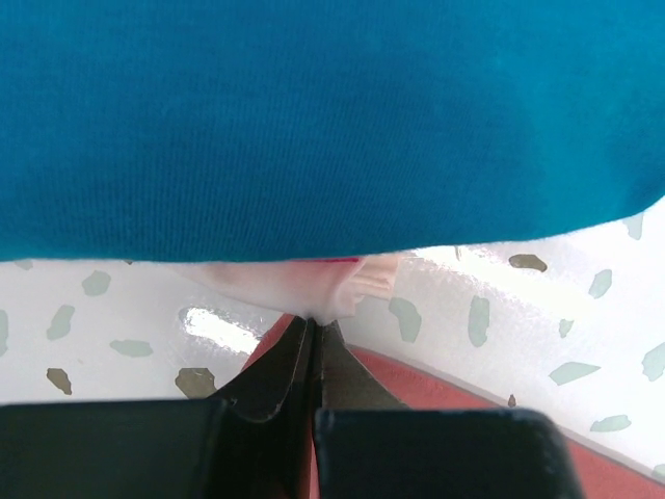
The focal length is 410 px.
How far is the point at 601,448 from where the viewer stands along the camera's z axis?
6.09 inches

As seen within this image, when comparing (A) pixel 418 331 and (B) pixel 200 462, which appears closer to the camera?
(B) pixel 200 462

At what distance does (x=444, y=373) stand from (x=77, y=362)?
14.4 cm

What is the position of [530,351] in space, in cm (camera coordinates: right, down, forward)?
(7.2, 3.7, 15.2)

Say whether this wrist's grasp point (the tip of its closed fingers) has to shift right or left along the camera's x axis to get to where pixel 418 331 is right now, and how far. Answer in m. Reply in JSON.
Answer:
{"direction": "right", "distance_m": 0.038}

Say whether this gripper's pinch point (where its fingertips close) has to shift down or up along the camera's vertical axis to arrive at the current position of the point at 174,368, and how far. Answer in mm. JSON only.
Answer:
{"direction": "down", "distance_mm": 21}

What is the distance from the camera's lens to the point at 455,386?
154 millimetres

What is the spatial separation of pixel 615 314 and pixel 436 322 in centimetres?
6.6

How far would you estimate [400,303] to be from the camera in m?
0.152

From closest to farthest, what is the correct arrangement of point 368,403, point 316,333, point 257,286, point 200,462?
point 200,462
point 368,403
point 316,333
point 257,286

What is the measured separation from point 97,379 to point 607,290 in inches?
7.84

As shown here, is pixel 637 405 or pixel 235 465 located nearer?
pixel 235 465

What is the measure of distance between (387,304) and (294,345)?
0.055 meters

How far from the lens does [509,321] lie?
0.495ft

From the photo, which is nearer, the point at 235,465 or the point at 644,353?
the point at 235,465

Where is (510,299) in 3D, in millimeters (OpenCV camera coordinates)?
(64, 17, 150)

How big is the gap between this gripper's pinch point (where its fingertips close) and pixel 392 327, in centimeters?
2.9

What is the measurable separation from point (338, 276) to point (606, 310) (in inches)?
4.00

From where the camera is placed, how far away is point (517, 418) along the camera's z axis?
0.033 meters

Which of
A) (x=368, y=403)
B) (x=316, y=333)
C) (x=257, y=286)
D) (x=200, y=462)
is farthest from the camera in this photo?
(x=257, y=286)

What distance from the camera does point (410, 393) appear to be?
0.501 feet

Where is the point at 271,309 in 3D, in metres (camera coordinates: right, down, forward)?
(-0.024, 0.020, 0.144)

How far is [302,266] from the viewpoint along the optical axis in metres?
0.136

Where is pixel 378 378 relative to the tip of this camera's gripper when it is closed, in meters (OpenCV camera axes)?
(0.023, 0.023, 0.004)

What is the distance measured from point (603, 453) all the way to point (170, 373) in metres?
0.171

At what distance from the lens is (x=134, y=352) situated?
0.158m

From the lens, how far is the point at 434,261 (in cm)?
15.0
